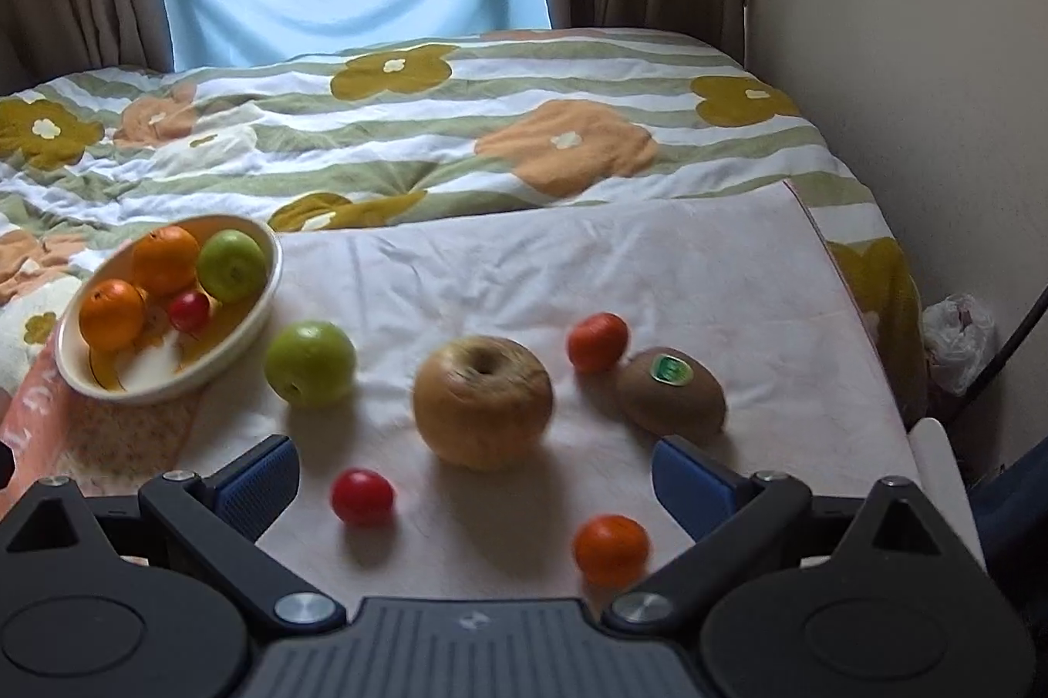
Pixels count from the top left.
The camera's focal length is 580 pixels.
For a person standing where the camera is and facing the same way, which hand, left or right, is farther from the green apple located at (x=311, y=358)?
Right

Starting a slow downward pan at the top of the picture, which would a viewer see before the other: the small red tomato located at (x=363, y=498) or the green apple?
The green apple

